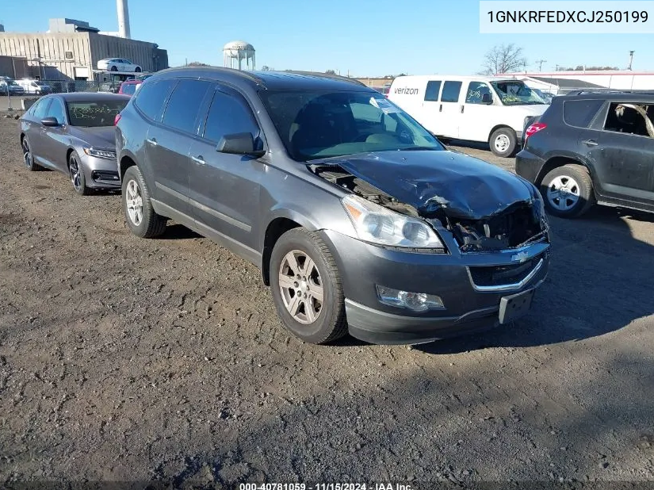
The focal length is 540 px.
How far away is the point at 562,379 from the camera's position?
349cm

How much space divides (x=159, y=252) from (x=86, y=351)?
2141mm

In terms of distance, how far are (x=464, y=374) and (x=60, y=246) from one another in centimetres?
444

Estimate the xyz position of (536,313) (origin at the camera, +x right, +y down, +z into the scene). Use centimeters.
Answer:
(172, 56, 444)

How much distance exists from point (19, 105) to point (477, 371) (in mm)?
35808

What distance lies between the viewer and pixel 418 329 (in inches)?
132

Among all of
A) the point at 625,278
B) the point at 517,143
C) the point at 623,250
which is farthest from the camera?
the point at 517,143

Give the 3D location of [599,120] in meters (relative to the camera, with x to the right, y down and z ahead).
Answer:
(3.68, -1.68, 7.28)

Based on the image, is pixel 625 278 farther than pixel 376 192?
Yes

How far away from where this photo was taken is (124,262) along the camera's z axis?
5.33 metres

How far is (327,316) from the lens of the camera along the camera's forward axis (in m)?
3.55

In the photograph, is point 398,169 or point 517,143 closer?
point 398,169

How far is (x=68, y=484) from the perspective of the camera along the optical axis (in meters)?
2.47

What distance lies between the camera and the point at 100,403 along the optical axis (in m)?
3.07

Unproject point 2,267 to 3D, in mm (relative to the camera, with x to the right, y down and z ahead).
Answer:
(-3043, 212, 5101)

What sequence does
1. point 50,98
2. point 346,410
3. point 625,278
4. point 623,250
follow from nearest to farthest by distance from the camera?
point 346,410, point 625,278, point 623,250, point 50,98

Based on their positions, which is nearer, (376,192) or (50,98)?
(376,192)

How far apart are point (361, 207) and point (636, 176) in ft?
16.4

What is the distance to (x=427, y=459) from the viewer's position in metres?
2.70

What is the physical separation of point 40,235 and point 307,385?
429 centimetres

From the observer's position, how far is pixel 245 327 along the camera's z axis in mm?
4048

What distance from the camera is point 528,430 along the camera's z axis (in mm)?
2953

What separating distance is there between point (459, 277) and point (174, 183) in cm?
300
